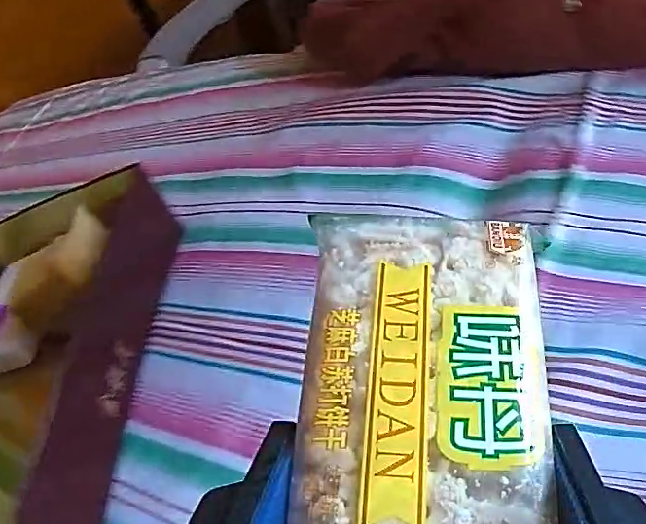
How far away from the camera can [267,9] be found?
1478mm

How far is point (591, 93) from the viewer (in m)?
0.316

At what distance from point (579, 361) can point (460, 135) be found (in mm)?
168

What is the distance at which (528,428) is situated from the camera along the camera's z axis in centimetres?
10.1

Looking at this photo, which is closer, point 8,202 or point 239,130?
point 239,130

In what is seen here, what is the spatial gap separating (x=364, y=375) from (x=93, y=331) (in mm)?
200

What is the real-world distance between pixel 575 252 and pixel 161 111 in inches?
16.06

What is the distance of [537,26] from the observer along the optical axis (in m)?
0.316

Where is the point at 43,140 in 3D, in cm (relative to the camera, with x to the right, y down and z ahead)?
(-32.9, -14.0, 63.4)

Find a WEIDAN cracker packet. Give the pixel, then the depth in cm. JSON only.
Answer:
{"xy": [424, 426], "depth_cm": 10.3}

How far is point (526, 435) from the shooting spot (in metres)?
0.100

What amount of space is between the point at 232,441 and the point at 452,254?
16.6cm

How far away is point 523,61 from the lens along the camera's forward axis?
335 millimetres

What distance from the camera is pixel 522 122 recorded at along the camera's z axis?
32.9 cm

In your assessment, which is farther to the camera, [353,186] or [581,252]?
[353,186]

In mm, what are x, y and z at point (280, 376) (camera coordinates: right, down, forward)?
(-20, 51, 267)

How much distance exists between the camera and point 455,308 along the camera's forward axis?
0.385ft

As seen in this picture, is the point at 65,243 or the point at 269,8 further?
the point at 269,8
